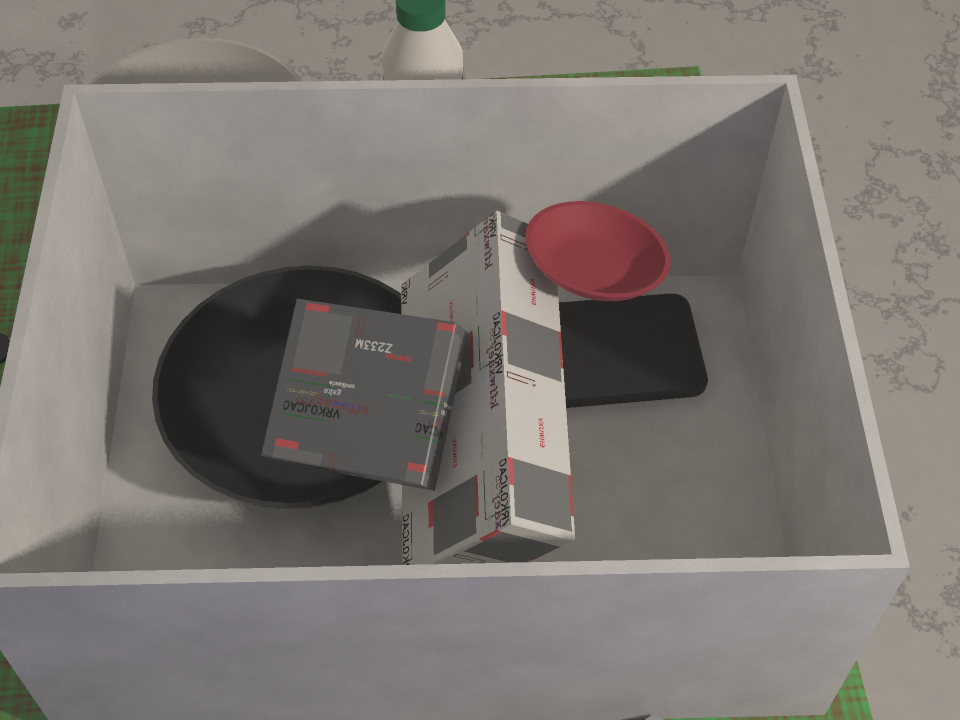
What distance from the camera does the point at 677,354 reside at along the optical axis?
839 mm

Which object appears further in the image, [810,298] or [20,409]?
[810,298]

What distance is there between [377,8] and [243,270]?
1.67 meters

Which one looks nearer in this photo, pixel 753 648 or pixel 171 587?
pixel 171 587

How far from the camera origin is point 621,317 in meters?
0.85

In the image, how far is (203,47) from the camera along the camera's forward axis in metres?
0.95

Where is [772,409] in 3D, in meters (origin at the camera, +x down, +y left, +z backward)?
(0.029, -0.170, -0.796)

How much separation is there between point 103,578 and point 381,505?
0.23m

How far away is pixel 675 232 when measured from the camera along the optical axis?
0.85 m

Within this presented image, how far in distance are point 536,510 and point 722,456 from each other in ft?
0.63

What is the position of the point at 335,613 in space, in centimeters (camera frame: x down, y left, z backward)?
(11.1, 6.3, -60.2)

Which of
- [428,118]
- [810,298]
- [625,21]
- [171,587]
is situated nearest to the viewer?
[171,587]

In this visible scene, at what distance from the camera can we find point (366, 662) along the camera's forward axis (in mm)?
646

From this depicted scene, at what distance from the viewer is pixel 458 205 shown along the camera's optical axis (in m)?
0.82

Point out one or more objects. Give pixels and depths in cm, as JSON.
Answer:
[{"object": "box", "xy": [494, 407], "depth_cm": 67.7}]

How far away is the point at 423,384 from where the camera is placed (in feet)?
2.26

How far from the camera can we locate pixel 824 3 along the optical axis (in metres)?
2.46

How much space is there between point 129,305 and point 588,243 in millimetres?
302
